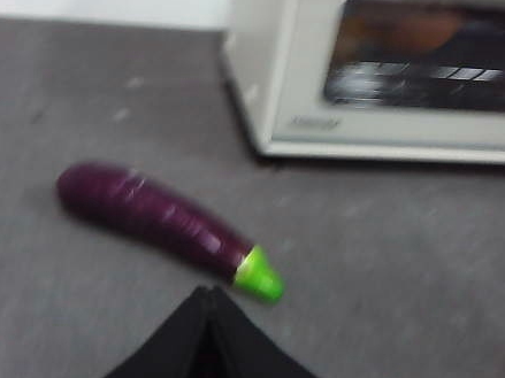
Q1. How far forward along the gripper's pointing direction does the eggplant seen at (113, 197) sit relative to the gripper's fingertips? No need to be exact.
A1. 22 centimeters

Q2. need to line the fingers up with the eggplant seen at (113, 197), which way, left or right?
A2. left

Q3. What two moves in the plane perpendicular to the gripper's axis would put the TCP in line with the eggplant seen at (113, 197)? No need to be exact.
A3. left 6 centimeters, then down 5 centimeters

